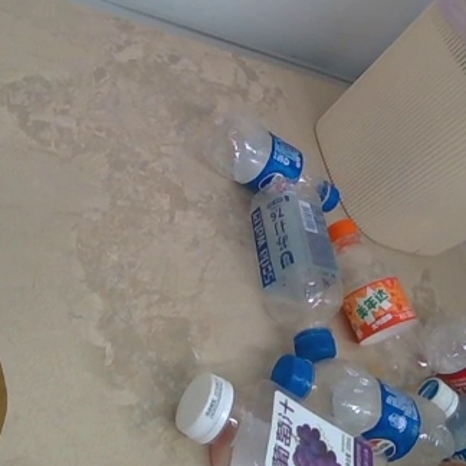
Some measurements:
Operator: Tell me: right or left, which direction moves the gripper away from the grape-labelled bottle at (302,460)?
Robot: Left.
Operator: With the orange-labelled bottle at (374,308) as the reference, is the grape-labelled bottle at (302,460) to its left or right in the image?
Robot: Left.
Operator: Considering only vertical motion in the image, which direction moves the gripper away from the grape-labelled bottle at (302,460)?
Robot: Up.
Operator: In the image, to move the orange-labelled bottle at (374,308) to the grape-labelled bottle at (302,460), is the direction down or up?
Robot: Down.
